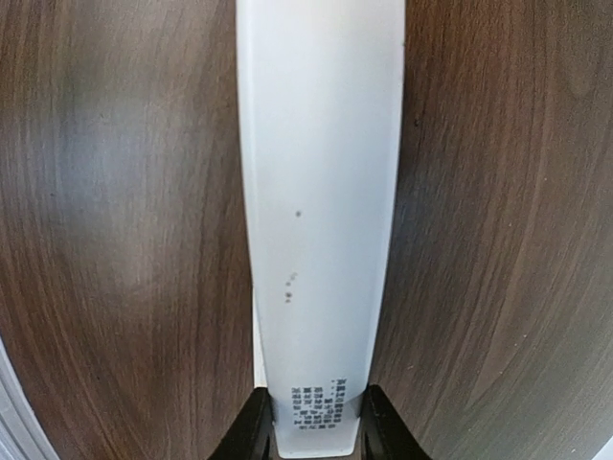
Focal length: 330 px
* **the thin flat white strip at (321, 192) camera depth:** 0.059 m
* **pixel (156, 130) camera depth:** 0.094 m
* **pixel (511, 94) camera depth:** 0.103 m
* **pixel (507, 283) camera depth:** 0.132 m
